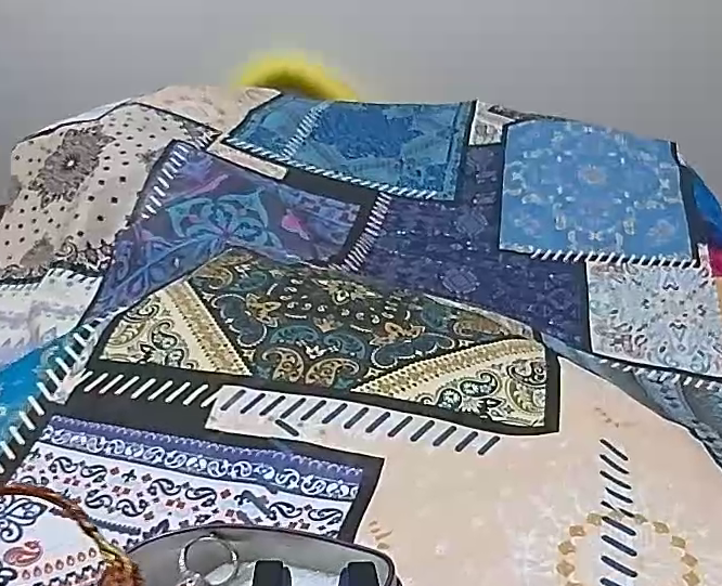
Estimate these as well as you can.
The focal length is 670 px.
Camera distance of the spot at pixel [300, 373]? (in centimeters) 32.2 centimeters
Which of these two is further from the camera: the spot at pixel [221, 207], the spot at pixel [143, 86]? the spot at pixel [143, 86]
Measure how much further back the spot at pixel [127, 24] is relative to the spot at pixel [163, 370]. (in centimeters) 105.6 centimeters
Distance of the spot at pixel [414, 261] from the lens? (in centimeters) 60.1 centimeters
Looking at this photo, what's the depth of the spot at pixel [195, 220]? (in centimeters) 55.9 centimeters
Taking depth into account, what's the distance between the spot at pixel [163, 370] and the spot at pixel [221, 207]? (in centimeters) 27.5 centimeters
